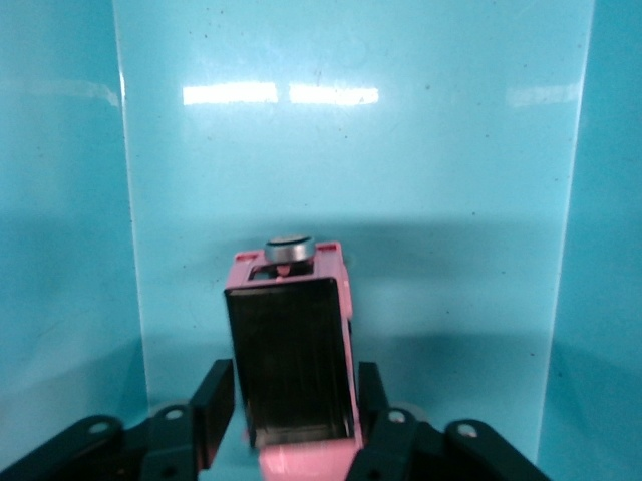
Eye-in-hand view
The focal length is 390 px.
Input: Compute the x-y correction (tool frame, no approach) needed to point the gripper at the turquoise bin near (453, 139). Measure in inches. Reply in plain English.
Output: To line the gripper up with the turquoise bin, it should move 2.9 inches right and 4.2 inches up.
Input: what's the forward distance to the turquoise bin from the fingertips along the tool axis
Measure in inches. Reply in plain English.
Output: The turquoise bin lies ahead of the gripper tips, along the gripper axis, by 1.4 inches.
